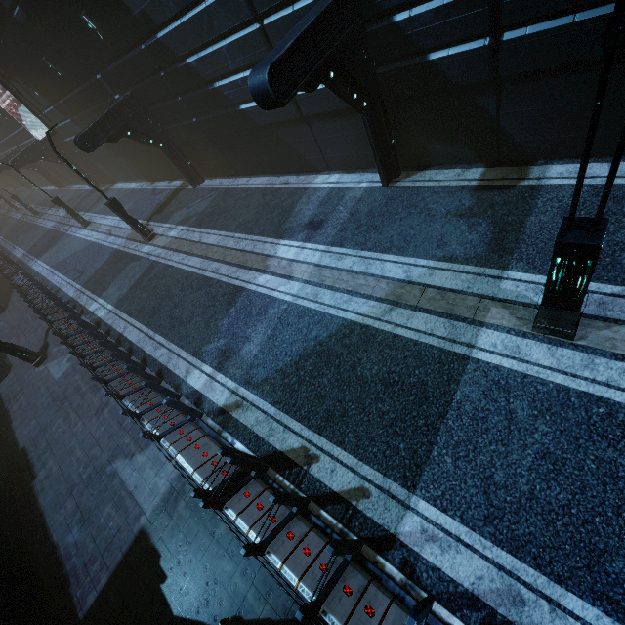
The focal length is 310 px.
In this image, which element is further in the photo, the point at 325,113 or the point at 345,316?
the point at 325,113

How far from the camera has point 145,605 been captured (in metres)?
6.32

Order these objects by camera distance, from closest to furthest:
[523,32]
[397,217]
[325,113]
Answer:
[523,32] < [397,217] < [325,113]

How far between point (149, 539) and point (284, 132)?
523 inches

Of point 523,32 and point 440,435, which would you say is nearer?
point 440,435

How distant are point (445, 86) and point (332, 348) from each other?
23.0ft

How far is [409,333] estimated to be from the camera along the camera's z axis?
7105mm

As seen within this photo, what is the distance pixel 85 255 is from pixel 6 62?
1192 cm

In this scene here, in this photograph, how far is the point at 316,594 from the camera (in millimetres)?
4641

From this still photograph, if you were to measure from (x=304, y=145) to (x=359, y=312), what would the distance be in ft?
25.4

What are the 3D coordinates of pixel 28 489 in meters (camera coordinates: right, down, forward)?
(-8.89, 5.56, 9.80)

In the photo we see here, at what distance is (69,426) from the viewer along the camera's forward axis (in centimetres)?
1068

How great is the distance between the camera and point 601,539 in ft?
13.8

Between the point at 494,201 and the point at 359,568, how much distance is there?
8.60 metres

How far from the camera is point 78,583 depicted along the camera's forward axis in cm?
725

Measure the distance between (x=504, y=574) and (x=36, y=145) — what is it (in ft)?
120

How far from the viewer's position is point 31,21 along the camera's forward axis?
14070 millimetres

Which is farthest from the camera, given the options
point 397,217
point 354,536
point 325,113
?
point 325,113

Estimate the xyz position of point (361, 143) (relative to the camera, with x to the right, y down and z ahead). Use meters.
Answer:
(1.67, -5.74, 10.58)

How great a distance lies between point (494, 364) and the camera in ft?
19.6

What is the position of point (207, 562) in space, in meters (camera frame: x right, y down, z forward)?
(-2.11, 5.01, 6.27)

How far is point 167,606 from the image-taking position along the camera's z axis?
613cm

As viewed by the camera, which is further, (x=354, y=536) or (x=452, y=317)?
(x=452, y=317)
